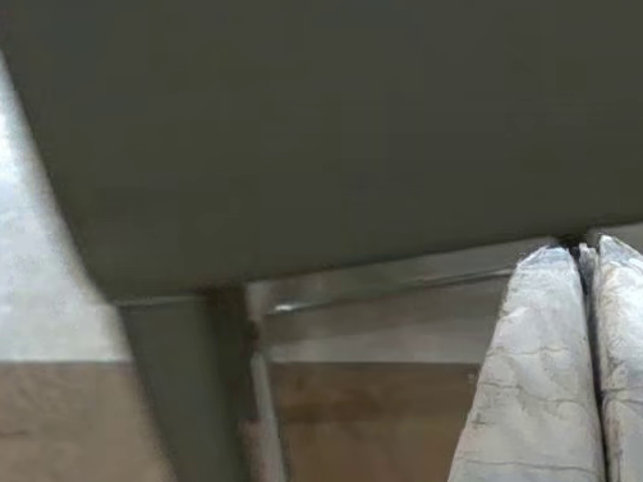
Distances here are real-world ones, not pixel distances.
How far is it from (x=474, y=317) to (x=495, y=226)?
2.427 feet

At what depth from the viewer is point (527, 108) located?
35.0 cm

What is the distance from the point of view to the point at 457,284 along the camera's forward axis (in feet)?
3.831

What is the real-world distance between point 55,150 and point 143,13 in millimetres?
66

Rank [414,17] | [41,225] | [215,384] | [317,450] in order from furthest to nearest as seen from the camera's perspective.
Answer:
1. [41,225]
2. [317,450]
3. [215,384]
4. [414,17]

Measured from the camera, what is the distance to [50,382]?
1136 millimetres

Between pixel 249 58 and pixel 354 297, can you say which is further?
pixel 354 297

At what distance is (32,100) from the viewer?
0.336 meters

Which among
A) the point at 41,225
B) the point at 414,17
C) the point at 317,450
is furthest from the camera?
the point at 41,225

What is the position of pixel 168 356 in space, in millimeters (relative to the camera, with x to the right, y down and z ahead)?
(-71, 57, 424)

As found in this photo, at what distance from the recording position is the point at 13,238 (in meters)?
1.424

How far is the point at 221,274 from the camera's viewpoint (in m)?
0.390

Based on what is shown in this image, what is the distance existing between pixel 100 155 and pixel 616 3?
0.695ft

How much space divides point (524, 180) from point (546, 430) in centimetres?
29.3

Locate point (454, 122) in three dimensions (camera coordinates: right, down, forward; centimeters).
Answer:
(5.7, -5.0, 35.3)

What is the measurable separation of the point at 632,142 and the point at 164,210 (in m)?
0.206

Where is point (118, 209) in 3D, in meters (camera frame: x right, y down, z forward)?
(-0.079, -0.012, 0.366)

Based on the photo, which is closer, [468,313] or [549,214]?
[549,214]

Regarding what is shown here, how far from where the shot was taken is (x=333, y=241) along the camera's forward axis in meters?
0.385

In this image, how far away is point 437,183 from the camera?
1.215 ft

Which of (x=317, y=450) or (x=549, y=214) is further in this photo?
(x=317, y=450)

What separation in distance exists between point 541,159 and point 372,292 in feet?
2.644

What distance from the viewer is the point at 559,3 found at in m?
0.325
